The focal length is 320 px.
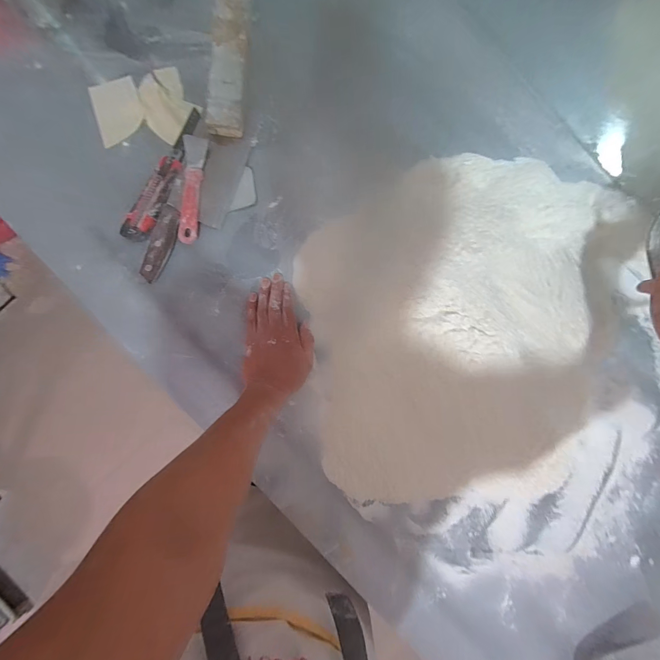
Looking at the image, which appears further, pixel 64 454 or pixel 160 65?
pixel 64 454

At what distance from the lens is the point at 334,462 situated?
532 millimetres

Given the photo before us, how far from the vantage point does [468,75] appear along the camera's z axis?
0.552 m

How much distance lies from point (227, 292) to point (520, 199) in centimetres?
50.2

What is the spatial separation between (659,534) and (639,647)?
19.3cm

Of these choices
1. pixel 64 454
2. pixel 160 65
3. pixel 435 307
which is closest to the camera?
pixel 435 307

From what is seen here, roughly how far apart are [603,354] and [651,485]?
25.6cm

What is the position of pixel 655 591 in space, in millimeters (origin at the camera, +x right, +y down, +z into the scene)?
(580, 466, 578)

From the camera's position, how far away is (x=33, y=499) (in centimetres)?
135.0

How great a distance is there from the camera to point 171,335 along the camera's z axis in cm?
52.9

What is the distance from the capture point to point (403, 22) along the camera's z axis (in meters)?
0.549

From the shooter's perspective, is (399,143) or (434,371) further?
(399,143)

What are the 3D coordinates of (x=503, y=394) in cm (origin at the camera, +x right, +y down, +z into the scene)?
(25.7, 9.5, 48.0)

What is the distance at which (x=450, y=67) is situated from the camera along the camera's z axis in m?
0.554

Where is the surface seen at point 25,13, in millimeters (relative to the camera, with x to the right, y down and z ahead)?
(-470, -489, 501)

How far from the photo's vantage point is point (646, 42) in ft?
1.851

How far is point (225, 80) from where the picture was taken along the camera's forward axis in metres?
0.502

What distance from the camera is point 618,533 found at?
0.577 m

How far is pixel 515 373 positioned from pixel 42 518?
186.0cm

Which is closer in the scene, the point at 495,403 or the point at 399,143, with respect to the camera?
the point at 495,403

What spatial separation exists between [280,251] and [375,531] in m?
0.497

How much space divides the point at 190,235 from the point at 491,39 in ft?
1.927

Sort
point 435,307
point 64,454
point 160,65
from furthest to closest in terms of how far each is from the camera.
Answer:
point 64,454 > point 160,65 > point 435,307
